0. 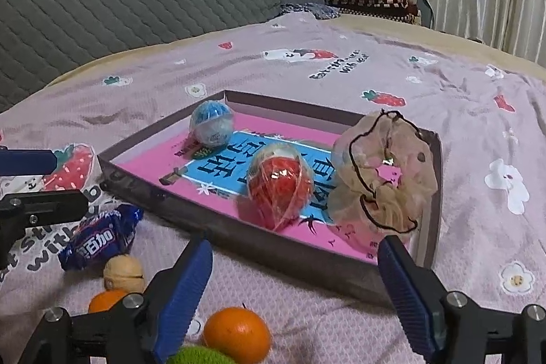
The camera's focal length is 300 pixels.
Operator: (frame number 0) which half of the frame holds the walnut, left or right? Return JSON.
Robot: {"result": "left"}
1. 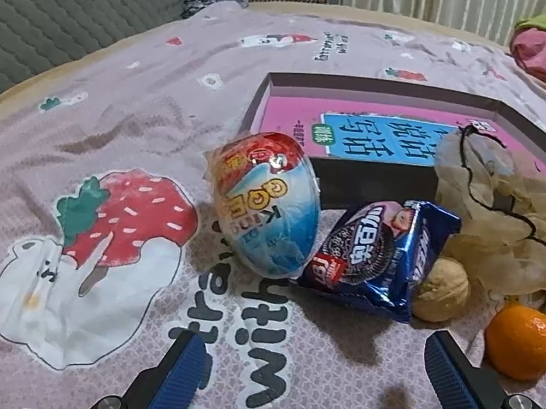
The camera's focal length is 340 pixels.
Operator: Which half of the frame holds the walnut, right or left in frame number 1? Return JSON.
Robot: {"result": "right"}
